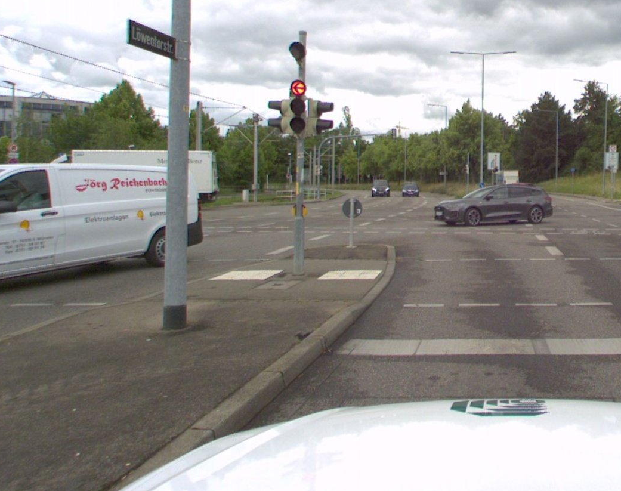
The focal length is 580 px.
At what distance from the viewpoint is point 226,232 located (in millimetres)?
19880

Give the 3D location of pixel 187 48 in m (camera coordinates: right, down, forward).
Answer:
(-1.09, -1.86, 5.94)

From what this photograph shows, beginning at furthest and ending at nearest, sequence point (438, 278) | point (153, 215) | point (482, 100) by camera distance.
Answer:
point (482, 100) → point (153, 215) → point (438, 278)

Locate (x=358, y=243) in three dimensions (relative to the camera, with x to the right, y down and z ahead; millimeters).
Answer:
(1270, -39, 14655)

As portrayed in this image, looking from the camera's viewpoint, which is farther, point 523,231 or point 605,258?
point 523,231

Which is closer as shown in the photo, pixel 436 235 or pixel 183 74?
pixel 183 74

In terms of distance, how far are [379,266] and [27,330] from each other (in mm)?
5265

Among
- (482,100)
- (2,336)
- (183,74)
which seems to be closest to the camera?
(183,74)

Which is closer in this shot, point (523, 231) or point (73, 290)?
point (73, 290)

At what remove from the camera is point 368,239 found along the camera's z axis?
15.5 metres

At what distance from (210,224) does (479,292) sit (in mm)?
6669

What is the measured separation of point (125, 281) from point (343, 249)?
4.08 metres

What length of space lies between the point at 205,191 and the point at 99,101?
2478 inches

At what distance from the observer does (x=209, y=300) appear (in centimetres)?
818

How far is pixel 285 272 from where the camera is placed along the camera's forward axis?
10.2 meters

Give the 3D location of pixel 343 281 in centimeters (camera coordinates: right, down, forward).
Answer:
(58, 54, 913)

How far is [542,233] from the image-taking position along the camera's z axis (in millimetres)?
15548

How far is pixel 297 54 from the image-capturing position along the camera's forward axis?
30.2 feet

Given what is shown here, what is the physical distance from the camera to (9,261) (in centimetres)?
994

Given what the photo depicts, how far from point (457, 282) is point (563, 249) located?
4.46 meters

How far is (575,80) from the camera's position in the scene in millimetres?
50199

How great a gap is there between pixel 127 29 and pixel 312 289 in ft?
14.0

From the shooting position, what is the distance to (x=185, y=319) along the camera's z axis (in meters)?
6.34
